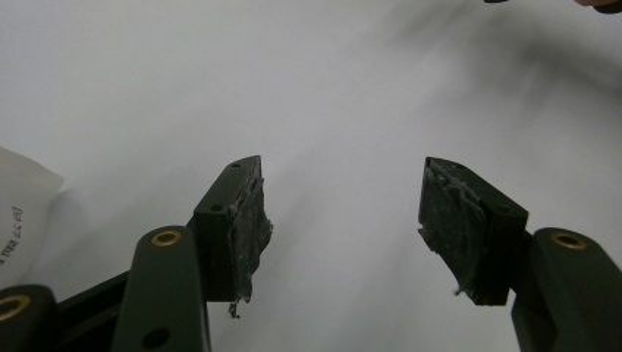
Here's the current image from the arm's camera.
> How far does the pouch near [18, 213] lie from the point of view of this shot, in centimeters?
I'd say 10.8 cm.
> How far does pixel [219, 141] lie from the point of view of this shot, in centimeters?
I'd say 16.1 cm.
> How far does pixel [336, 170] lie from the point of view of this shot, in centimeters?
I'd say 16.9 cm.
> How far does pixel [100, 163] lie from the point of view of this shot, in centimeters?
I'd say 14.1 cm.
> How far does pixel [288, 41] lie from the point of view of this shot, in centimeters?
I'd say 20.5 cm.
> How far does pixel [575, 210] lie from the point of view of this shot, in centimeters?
I'd say 19.8 cm.
